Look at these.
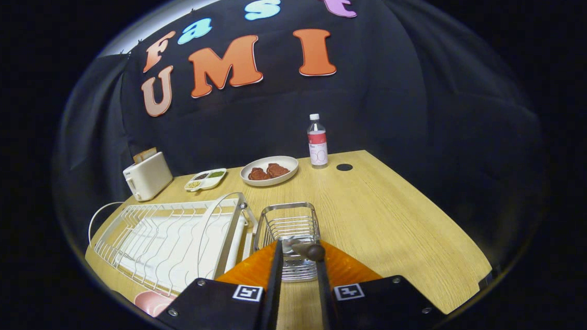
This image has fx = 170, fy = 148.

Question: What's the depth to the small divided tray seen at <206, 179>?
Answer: 546 millimeters

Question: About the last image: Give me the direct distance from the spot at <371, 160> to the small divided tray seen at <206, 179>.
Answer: 566 millimeters

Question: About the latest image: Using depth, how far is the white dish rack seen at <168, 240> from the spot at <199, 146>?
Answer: 576 millimeters

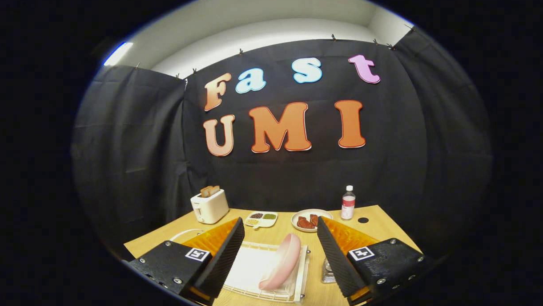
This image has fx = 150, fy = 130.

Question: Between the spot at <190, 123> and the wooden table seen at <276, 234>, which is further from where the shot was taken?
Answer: the spot at <190, 123>

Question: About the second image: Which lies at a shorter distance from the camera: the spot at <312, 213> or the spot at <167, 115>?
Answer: the spot at <312, 213>

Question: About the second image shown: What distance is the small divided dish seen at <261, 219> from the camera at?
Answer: 639 millimeters

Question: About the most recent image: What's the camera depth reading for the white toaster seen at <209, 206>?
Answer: 599 millimeters

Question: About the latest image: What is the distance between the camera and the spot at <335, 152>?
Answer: 717 millimeters

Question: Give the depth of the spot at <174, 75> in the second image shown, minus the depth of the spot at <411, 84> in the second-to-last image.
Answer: 602 millimeters

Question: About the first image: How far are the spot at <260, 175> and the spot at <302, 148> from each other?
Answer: 264 millimeters

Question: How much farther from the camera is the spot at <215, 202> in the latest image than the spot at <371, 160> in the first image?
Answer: 141 millimeters

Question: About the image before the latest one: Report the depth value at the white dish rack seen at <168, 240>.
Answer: 252 millimeters

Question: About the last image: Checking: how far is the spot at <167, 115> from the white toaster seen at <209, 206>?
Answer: 893 millimeters

